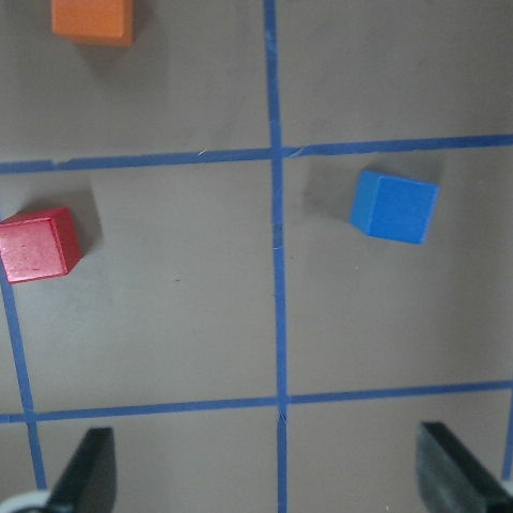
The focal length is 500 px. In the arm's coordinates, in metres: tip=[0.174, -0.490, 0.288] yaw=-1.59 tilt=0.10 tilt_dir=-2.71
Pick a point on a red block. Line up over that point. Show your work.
Red block: pixel (36, 243)
Going straight down, the gripper lands at: (225, 255)
Offset right in the image ≈ -0.151 m
Offset up in the image ≈ 0.025 m
Image right, in the arm's axes = (cos(yaw), sin(yaw)) = (cos(-1.59), sin(-1.59)) = (-0.019, -1.000)
Image up, in the arm's axes = (-sin(yaw), cos(yaw)) = (1.000, -0.019)
Move = offset right × image right + offset up × image up = -0.151 × (-0.019, -1.000) + 0.025 × (1.000, -0.019) = (0.028, 0.151) m
Goal = tip + move = (0.174, -0.490) + (0.028, 0.151) = (0.202, -0.339) m
Length of the move = √(0.028² + 0.151²) = 0.154 m
Lined up before moving (within 0.02 m)? 0.154 ≥ 0.02, so no
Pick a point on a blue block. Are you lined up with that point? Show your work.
Blue block: pixel (392, 207)
Going straight down, the gripper lands at: (225, 255)
Offset right in the image ≈ 0.133 m
Offset up in the image ≈ 0.046 m
Image right, in the arm's axes = (cos(yaw), sin(yaw)) = (cos(-1.59), sin(-1.59)) = (-0.019, -1.000)
Image up, in the arm's axes = (-sin(yaw), cos(yaw)) = (1.000, -0.019)
Move = offset right × image right + offset up × image up = 0.133 × (-0.019, -1.000) + 0.046 × (1.000, -0.019) = (0.043, -0.134) m
Goal = tip + move = (0.174, -0.490) + (0.043, -0.134) = (0.217, -0.624) m
Length of the move = √(0.043² + (-0.134)²) = 0.141 m
Lined up (within 0.02 m)? 0.141 ≥ 0.02, so no
